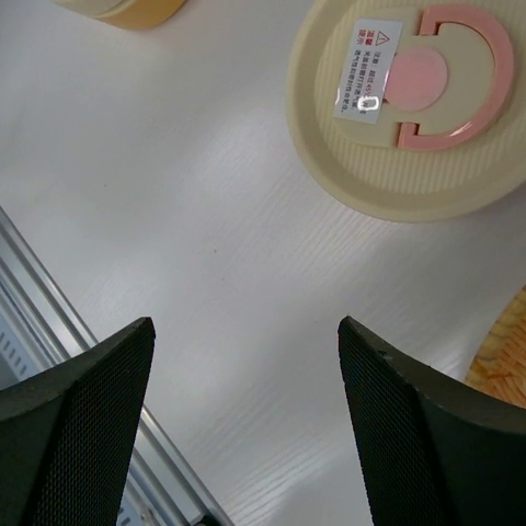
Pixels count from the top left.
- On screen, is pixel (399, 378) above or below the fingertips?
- below
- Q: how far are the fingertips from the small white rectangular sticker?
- about 12.8 cm
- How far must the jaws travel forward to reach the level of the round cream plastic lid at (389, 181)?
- about 6.6 cm
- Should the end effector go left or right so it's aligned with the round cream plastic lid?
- right
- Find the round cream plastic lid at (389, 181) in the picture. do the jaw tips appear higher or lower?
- lower
